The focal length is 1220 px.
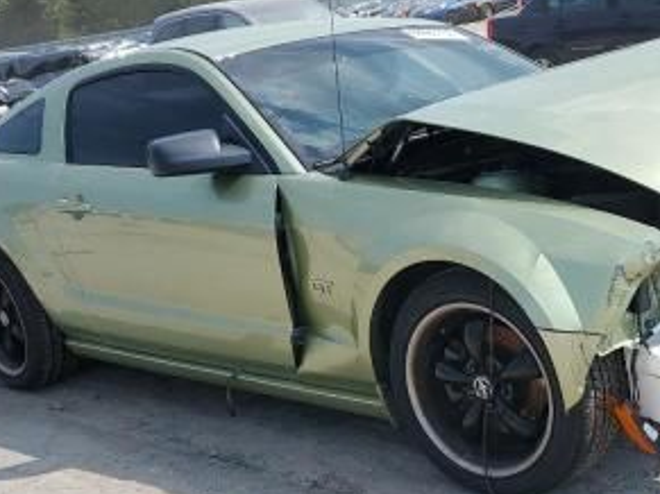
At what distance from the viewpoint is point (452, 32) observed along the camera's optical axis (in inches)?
227

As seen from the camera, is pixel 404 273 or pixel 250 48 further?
pixel 250 48

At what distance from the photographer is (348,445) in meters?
4.79

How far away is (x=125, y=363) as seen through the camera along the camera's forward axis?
222 inches

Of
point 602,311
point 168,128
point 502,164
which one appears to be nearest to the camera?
point 602,311

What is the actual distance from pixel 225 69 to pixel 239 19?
1032cm

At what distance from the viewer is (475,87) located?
5134 mm

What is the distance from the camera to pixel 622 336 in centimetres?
363

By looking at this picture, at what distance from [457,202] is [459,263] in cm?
23

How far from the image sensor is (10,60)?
16.2 m

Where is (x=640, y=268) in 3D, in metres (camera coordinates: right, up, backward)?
(0.91, -0.06, -3.53)

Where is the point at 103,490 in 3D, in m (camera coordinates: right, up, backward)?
(-0.87, -0.95, -4.79)

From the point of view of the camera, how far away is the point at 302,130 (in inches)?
186

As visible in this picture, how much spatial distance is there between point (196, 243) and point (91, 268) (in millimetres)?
828

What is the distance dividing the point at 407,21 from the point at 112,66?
1.37 m

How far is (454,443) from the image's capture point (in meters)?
4.12

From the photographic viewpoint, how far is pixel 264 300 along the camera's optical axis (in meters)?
4.63

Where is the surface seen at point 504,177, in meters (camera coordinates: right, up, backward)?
(0.60, 0.24, -4.20)

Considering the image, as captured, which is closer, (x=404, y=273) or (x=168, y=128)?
(x=404, y=273)

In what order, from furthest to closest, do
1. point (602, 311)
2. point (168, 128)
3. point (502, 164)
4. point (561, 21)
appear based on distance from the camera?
point (561, 21), point (168, 128), point (502, 164), point (602, 311)

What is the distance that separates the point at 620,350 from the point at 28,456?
9.09 ft

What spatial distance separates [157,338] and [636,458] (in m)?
2.14

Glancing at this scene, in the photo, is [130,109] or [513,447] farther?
[130,109]
